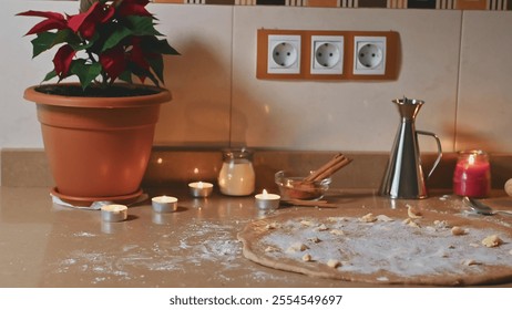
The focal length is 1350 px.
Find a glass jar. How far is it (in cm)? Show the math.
Location: (236, 173)
Opposite edges: (236, 195), (238, 148)
Span in the image = sqrt((238 - 236)^2 + (195 - 148)^2) = 47 px
Actual span: about 7.2 cm
Depth = focal length * actual span / span in the image = 1350 * 7.2 / 47 = 206.8 cm
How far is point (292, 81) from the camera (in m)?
2.155
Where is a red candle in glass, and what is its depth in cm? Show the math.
Location: (472, 174)
Opposite edges: (471, 196), (473, 151)
Span in the image = sqrt((473 - 471)^2 + (196 - 151)^2) = 45 px
Actual span: about 7.1 cm
Depth = focal length * actual span / span in the image = 1350 * 7.1 / 45 = 213.0 cm
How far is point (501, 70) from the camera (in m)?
2.178
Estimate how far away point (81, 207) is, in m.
1.999
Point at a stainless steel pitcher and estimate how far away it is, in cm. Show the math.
Location: (407, 156)
Opposite edges: (403, 197), (411, 99)
Span in the image = sqrt((411 - 403)^2 + (197 - 99)^2) = 98 px
Actual span: about 15.4 cm
Depth = focal length * actual span / span in the image = 1350 * 15.4 / 98 = 212.1 cm
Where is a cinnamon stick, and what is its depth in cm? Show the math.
Location: (309, 204)
Opposite edges: (282, 202), (337, 205)
Span in the image = sqrt((337 - 282)^2 + (205 - 202)^2) = 55 px
Actual span: about 8.4 cm
Depth = focal length * actual span / span in the image = 1350 * 8.4 / 55 = 206.2 cm
